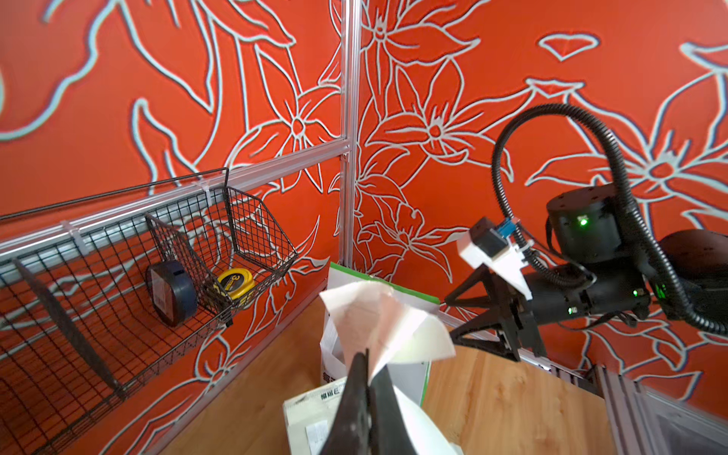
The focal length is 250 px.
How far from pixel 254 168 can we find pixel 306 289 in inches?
16.07

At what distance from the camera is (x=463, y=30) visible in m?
0.518

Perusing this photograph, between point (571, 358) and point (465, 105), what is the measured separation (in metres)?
0.654

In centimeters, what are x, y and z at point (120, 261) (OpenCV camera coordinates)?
(-33.7, 5.3, 34.5)

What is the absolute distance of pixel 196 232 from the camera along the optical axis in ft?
1.400

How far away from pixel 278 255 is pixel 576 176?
2.177 feet

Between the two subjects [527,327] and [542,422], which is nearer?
[527,327]

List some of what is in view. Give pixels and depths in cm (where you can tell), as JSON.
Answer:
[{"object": "yellow tape measure", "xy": [235, 284], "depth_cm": 37.1}, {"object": "black wire basket", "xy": [118, 295]}]

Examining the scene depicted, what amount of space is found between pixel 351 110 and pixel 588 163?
53.6 centimetres

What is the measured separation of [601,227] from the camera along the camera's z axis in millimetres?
247

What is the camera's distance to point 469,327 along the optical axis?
304 mm

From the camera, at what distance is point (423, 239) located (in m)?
0.739

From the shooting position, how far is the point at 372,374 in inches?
3.12

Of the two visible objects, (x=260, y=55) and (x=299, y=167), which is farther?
(x=299, y=167)

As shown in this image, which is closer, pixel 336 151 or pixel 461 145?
pixel 461 145

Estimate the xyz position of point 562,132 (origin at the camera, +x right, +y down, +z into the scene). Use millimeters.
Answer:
(376, -160, 495)

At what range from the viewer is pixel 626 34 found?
408 mm

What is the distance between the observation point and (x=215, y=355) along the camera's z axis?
20.95 inches
